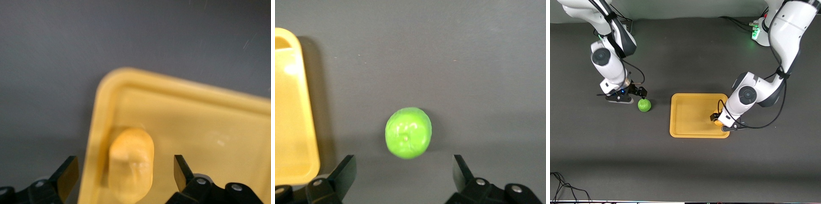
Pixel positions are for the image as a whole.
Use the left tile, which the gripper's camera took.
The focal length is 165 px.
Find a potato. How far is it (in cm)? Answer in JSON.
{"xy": [131, 164], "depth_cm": 18.2}
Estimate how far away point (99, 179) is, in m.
0.22
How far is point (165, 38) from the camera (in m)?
0.22
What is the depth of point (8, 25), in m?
0.19
